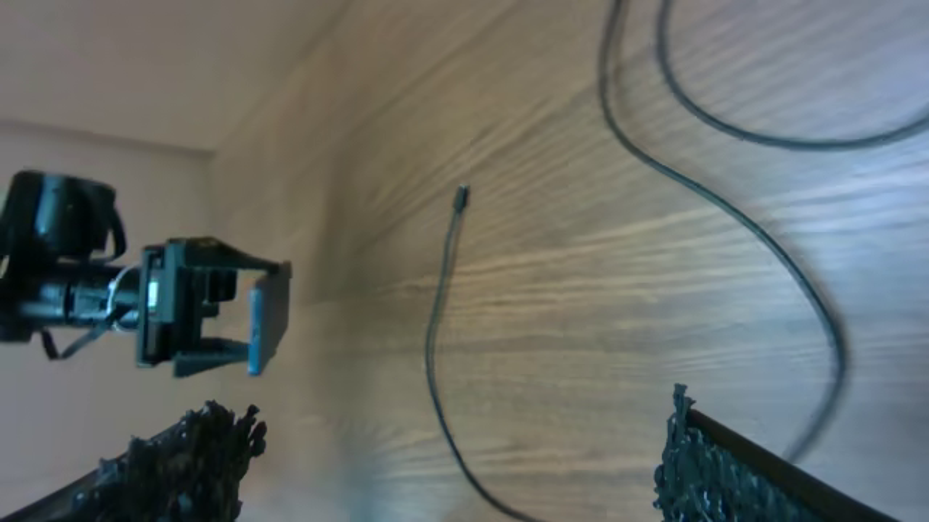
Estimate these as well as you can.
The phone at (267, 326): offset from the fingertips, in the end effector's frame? left: 159 mm, down: 139 mm, forward: 253 mm
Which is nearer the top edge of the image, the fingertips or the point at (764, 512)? the fingertips
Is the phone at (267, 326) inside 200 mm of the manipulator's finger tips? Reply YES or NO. NO
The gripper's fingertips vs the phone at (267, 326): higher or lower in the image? lower
